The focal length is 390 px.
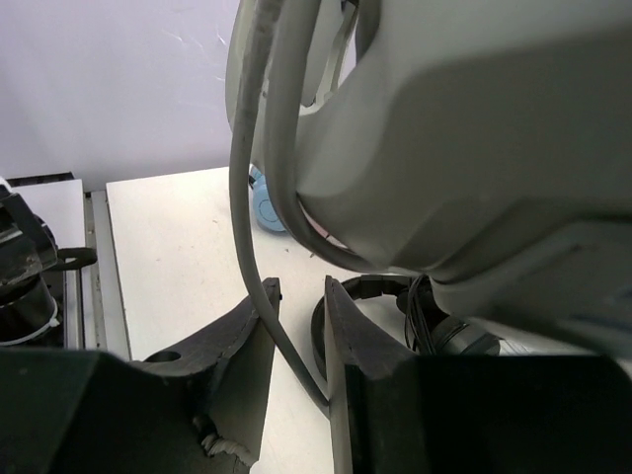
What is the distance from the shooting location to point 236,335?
0.290 ft

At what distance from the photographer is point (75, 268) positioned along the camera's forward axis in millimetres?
422

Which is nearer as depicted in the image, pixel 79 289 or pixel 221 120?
pixel 79 289

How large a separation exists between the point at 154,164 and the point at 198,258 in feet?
0.839

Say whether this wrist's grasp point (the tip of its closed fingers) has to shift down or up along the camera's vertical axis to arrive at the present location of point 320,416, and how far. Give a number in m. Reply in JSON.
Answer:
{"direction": "down", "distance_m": 0.140}

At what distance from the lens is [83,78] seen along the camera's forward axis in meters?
0.538

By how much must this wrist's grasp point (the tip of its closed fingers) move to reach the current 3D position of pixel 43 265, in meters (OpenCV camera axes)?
(-0.227, 0.003, 0.178)

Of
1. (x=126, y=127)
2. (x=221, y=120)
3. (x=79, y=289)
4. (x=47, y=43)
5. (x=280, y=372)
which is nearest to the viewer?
(x=280, y=372)

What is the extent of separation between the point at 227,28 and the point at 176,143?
0.658 ft

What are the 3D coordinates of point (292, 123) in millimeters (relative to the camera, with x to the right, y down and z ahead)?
(-5, -24, 77)

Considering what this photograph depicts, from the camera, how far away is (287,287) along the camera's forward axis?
0.469 metres

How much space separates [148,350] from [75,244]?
207 mm

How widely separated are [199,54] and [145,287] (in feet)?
1.207

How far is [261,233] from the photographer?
0.548 metres

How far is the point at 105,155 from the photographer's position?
0.612 metres

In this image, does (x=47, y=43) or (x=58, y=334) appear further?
(x=47, y=43)

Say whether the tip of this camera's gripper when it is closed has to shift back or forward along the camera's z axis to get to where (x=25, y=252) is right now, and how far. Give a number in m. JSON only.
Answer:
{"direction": "forward", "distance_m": 0.161}

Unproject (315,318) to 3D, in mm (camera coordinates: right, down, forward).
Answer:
(-1, 76, 391)

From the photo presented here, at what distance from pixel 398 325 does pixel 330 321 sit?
35.2 centimetres

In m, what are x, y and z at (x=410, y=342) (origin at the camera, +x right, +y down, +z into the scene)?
(0.097, 0.103, 0.398)

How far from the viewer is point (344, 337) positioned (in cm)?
8.9

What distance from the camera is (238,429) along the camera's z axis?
0.079 metres

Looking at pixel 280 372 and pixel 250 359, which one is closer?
pixel 250 359

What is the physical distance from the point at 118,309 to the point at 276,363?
192mm

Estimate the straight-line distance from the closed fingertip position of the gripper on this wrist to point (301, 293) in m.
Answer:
0.318

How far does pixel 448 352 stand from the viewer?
336mm

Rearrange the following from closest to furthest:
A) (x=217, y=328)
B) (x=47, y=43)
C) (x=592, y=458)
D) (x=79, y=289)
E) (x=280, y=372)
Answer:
(x=592, y=458)
(x=217, y=328)
(x=280, y=372)
(x=79, y=289)
(x=47, y=43)
